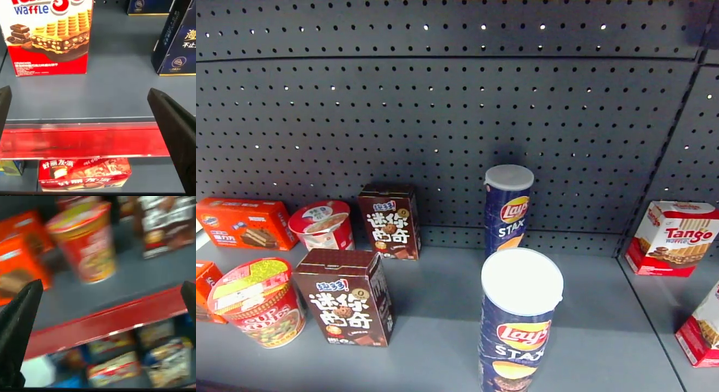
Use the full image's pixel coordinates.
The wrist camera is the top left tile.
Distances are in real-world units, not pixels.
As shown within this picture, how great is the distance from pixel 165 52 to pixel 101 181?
1.265ft

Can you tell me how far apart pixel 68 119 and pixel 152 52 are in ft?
0.540

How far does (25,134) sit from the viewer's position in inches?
7.33

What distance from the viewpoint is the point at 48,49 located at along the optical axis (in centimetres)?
20.9

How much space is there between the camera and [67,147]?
0.200 meters

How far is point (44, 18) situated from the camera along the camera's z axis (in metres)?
0.181

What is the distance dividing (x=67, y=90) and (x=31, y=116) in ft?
0.187

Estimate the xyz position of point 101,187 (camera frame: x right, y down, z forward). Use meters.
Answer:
(0.009, 0.260, 0.527)

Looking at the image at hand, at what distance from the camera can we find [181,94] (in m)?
0.245

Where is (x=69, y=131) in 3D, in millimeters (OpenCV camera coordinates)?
(-31, 37, 193)

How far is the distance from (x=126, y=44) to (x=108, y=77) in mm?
89

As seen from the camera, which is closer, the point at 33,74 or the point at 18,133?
the point at 18,133

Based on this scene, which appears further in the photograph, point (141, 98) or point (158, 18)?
point (158, 18)

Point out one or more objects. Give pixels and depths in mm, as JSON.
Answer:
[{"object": "waffle box", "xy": [48, 35], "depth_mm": 196}]

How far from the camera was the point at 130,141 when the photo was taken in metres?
0.210

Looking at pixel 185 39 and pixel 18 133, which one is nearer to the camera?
pixel 18 133

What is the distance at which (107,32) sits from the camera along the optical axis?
1.088 ft

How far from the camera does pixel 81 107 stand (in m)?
0.214
